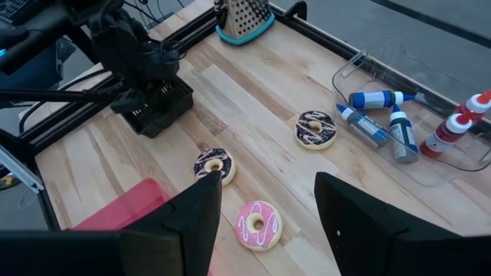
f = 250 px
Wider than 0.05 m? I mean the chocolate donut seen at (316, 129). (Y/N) Y
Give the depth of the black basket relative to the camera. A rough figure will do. 0.55 m
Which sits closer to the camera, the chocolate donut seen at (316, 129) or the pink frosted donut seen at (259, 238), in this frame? The pink frosted donut
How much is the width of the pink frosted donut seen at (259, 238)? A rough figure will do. 0.08 m
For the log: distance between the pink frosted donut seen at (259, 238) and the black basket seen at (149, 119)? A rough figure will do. 0.34 m
